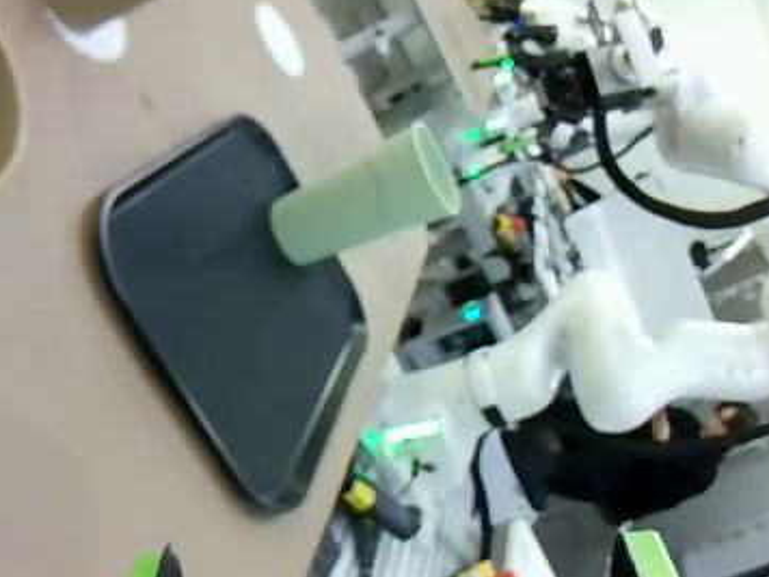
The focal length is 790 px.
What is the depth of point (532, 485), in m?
2.576
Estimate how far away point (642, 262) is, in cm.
246.7
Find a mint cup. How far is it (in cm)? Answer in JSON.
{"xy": [400, 186], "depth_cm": 66.3}
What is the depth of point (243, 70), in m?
0.796
